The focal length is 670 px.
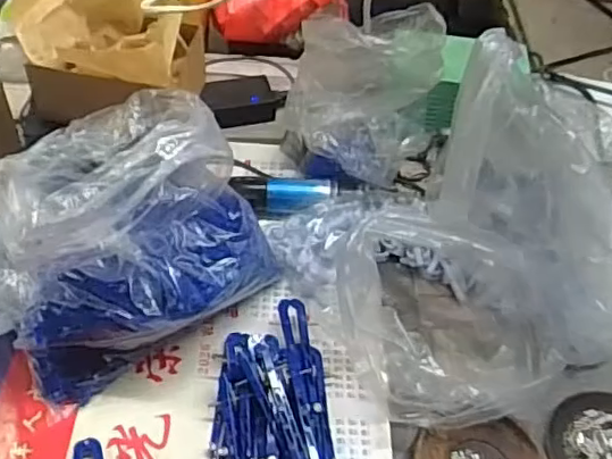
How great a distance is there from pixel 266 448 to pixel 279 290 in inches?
7.12

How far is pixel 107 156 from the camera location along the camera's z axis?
58.8 cm

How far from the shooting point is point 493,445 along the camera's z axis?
585 mm

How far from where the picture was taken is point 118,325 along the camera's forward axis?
55.3cm

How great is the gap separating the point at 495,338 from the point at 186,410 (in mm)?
299

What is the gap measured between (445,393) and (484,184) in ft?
0.693

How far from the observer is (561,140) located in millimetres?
543

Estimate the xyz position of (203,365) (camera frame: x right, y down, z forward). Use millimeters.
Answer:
(-96, 128, 625)

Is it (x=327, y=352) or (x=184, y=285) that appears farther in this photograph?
(x=327, y=352)

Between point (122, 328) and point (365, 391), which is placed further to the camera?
point (365, 391)

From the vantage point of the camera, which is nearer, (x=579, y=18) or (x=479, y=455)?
(x=479, y=455)

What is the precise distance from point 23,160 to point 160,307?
179 mm

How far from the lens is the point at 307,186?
2.415 ft

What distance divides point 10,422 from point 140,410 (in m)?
0.111

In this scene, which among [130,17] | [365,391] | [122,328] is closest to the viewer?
[122,328]

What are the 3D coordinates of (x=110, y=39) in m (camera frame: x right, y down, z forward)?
(-0.206, -0.201, 0.698)

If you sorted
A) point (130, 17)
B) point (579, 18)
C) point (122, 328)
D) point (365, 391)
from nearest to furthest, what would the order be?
point (122, 328) → point (365, 391) → point (130, 17) → point (579, 18)

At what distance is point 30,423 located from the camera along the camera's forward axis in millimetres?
571

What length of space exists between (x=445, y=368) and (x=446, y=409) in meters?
0.059

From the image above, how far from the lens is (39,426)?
569 millimetres

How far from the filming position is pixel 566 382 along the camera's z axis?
2.112 feet

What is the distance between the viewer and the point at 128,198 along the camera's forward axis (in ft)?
1.681

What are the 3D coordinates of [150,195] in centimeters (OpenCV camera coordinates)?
(-12.5, -2.7, 53.2)
